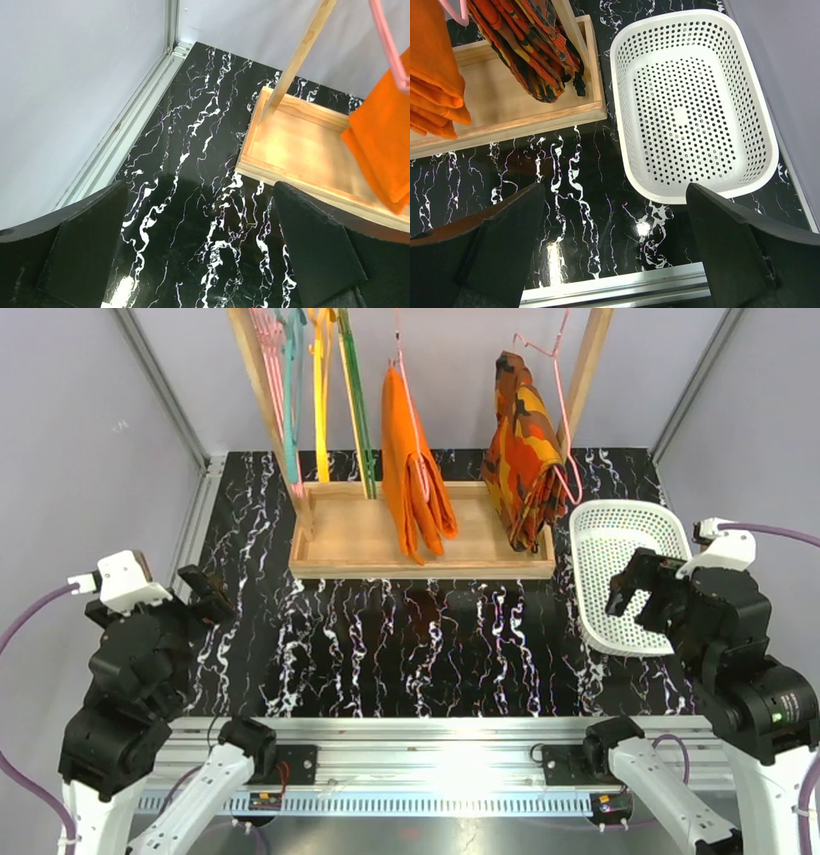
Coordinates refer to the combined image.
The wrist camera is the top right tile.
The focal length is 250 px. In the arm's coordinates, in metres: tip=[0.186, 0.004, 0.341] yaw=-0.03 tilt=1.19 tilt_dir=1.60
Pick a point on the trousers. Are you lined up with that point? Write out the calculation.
Trousers: at (432, 83)
Going straight down, the gripper lands at: (643, 222)
Offset right in the picture ≈ -0.299 m
Offset up in the picture ≈ 0.196 m
Picture right, in the arm's axes = (cos(yaw), sin(yaw)) = (cos(-0.03), sin(-0.03)) = (1.000, -0.030)
Picture up, in the arm's axes = (-sin(yaw), cos(yaw)) = (0.030, 1.000)
Move = offset right × picture right + offset up × picture up = -0.299 × (1.000, -0.030) + 0.196 × (0.030, 1.000) = (-0.293, 0.205) m
Target = tip + move = (0.186, 0.004) + (-0.293, 0.205) = (-0.107, 0.209) m
Length of the move = √((-0.293)² + 0.205²) = 0.358 m
Lined up (within 0.02 m)? 0.358 ≥ 0.02, so no
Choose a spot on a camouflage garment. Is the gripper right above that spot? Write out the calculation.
Camouflage garment: at (531, 51)
Going straight down, the gripper lands at: (643, 222)
Offset right in the picture ≈ -0.130 m
Offset up in the picture ≈ 0.212 m
Picture right, in the arm's axes = (cos(yaw), sin(yaw)) = (cos(-0.03), sin(-0.03)) = (1.000, -0.030)
Picture up, in the arm's axes = (-sin(yaw), cos(yaw)) = (0.030, 1.000)
Move = offset right × picture right + offset up × picture up = -0.130 × (1.000, -0.030) + 0.212 × (0.030, 1.000) = (-0.124, 0.216) m
Target = tip + move = (0.186, 0.004) + (-0.124, 0.216) = (0.062, 0.220) m
Length of the move = √((-0.124)² + 0.216²) = 0.249 m
Lined up (within 0.02 m)? 0.249 ≥ 0.02, so no
